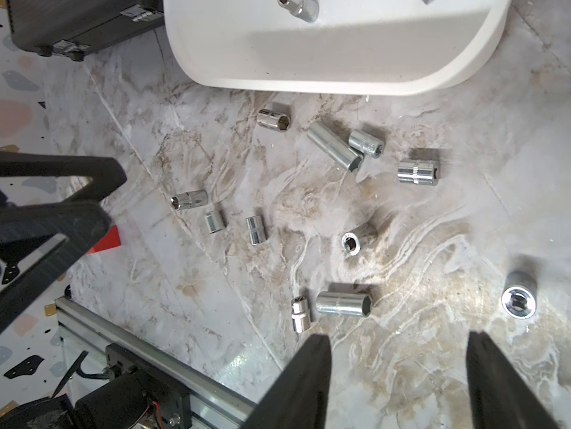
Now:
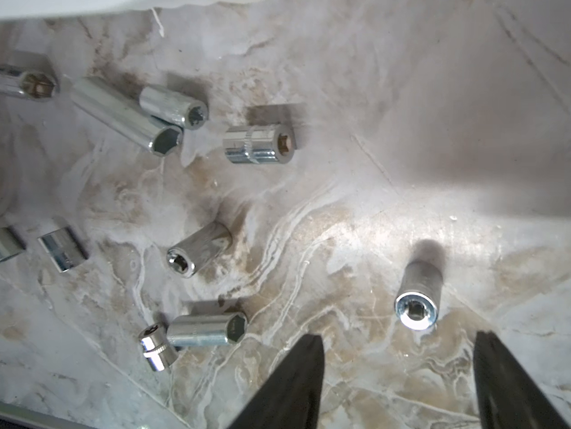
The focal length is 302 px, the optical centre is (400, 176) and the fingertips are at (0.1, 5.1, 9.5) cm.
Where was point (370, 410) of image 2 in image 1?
[458, 402]
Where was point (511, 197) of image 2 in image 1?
out of view
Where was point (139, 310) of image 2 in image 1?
[290, 284]
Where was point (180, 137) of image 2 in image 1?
[361, 163]
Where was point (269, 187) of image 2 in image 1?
[414, 202]
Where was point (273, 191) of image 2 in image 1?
[416, 205]
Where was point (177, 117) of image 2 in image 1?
[370, 149]
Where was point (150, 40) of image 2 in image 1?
[359, 102]
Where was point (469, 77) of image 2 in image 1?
out of view
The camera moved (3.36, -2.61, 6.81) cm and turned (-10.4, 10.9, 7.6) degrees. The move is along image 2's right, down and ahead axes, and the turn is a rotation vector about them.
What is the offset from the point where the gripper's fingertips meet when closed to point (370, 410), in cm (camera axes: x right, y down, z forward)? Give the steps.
Same point in image 1: (458, 402)
Lens distortion: small
Without the rotation = (458, 402) rotated by (10.4, -10.9, -7.6) degrees = (419, 317)
Disparity in y = 317 - 410 = -93 px
Pixels from centre = 317 - 176 = 141 px
Depth = (focal length × move down - pixels from centre × move ahead) / disparity = (302 × (-2.61) - 141 × 6.81) / (-93) = (-788.22 - 960.21) / (-93) = -1748.43 / (-93) = 18.8 cm
Right of the camera ≈ -1.9 cm
Down from the camera ≈ 13.6 cm
Offset = (right, down, depth) - fingertips = (-1.9, 13.6, 18.8) - (0.1, 5.1, 9.5) = (-2.0, 8.5, 9.3) cm
Between the fingers? no
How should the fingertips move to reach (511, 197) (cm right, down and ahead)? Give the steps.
Same point in image 1: out of view, so can't triangulate
Depth by eye ≈ 12.6 cm
Right of the camera = (x - centre x) × depth / focal length = (511 - 400) × 12.6 / 302 = 4.6 cm
Down from the camera = (y - centre y) × depth / focal length = (197 - 176) × 12.6 / 302 = 0.9 cm
Offset = (right, down, depth) - fingertips = (4.6, 0.9, 12.6) - (0.1, 5.1, 9.5) = (4.5, -4.2, 3.1) cm
Between the fingers? no
